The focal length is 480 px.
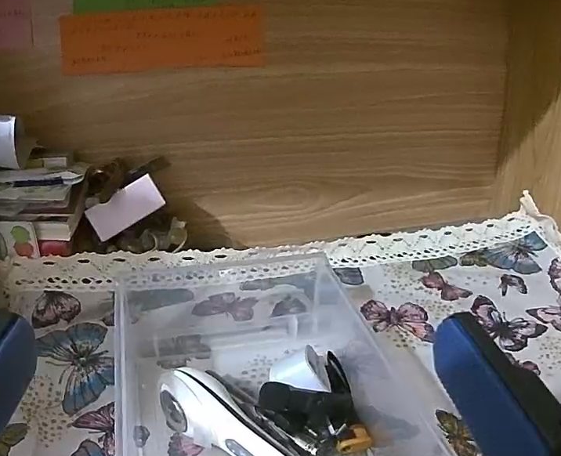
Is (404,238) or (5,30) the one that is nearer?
(5,30)

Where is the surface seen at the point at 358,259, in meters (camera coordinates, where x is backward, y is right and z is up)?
(-0.502, 0.082, -0.034)

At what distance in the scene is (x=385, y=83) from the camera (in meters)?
0.521

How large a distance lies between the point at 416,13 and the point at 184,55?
0.866 feet

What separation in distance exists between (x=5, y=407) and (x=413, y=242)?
479 mm

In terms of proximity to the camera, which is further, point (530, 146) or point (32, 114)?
point (530, 146)

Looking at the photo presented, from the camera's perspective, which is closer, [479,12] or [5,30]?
[5,30]

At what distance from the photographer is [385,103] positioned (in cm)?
53.1

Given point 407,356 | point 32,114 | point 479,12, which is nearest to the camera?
point 407,356

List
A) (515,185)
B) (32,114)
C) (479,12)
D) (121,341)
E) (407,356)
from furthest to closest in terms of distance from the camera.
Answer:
(515,185) → (479,12) → (32,114) → (407,356) → (121,341)

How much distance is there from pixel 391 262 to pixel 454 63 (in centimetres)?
24.8

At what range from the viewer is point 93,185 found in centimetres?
42.8

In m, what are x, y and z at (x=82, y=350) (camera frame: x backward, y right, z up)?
(-0.362, -0.159, -0.104)

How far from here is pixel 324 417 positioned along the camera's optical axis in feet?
0.966

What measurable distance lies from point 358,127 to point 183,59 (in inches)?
8.28

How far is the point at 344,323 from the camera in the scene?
1.128 feet

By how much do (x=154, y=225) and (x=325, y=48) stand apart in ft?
0.842

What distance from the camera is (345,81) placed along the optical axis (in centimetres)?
50.9

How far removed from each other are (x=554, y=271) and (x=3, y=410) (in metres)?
0.539

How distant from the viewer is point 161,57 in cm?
44.9

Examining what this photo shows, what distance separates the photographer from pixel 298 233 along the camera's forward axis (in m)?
0.573

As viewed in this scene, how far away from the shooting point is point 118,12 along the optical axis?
1.372 ft

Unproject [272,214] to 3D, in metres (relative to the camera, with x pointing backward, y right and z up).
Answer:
(-0.554, -0.009, 0.016)
